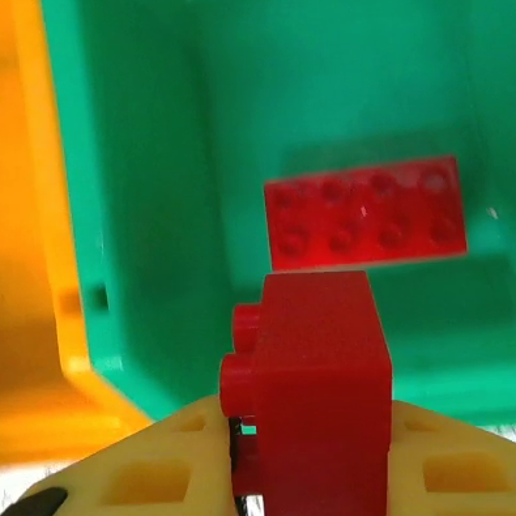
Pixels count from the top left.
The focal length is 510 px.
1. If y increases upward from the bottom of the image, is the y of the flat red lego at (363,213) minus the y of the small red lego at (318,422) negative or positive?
positive
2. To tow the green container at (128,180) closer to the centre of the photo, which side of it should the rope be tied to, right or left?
right
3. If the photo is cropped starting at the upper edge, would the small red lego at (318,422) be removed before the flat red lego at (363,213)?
no
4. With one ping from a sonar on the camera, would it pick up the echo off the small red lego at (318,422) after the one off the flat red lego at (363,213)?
no
